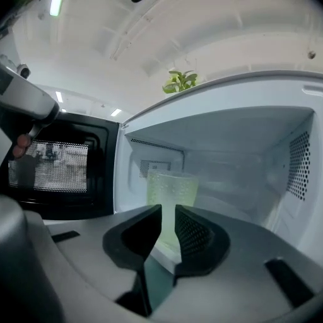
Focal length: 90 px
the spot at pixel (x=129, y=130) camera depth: 19.5 centimeters
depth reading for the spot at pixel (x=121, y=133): 21.5 centimeters
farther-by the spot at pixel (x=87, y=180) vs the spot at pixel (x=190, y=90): 10.9 centimeters
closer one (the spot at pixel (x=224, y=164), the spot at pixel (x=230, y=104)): the spot at pixel (x=230, y=104)
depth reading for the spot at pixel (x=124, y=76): 220.1 centimeters
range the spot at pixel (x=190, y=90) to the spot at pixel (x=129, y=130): 14.8 centimeters
